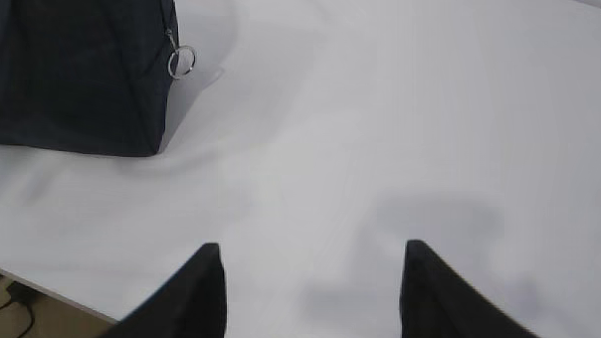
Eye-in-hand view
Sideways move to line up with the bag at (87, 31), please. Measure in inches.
Left: 5.7 in
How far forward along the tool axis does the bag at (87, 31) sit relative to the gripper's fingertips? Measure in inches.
Approx. 9.6 in
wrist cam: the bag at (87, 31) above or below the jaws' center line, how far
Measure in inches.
Up: 0.9 in
